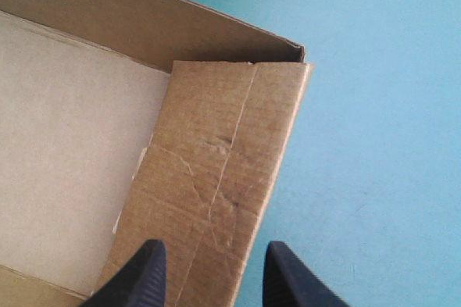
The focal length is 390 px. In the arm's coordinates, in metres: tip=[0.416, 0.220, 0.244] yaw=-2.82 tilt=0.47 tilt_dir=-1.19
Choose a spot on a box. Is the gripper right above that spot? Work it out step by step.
Box: pixel (149, 108)
Going straight down, the gripper lands at: (216, 248)
Gap right in the image ≈ -0.051 m
Gap up in the image ≈ 0.091 m
Image right, in the arm's axes = (cos(yaw), sin(yaw)) = (cos(-2.82), sin(-2.82)) = (-0.949, -0.316)
Image up, in the arm's axes = (-sin(yaw), cos(yaw)) = (0.316, -0.949)
Move = gap right × image right + gap up × image up = -0.051 × (-0.949, -0.316) + 0.091 × (0.316, -0.949) = (0.077, -0.070) m
New position = tip + move = (0.416, 0.220) + (0.077, -0.070) = (0.493, 0.150) m
Distance to move = √(0.077² + (-0.070)²) = 0.104 m
Lined up (within 0.02 m)? 0.104 ≥ 0.02, so no
